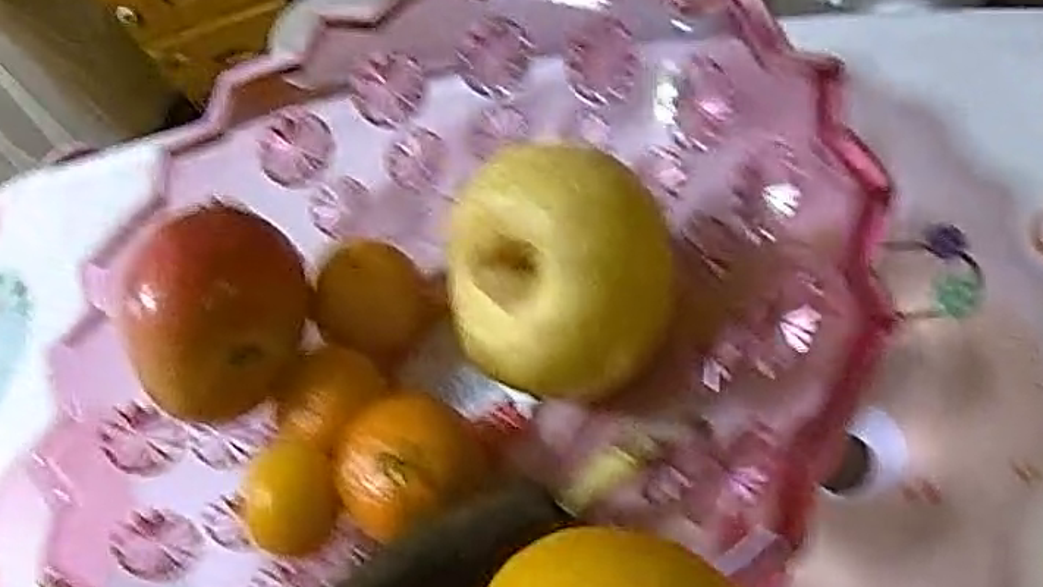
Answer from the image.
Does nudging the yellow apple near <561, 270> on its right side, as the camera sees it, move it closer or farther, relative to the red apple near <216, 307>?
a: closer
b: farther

a

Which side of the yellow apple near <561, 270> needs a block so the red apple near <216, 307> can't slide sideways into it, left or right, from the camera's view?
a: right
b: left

b

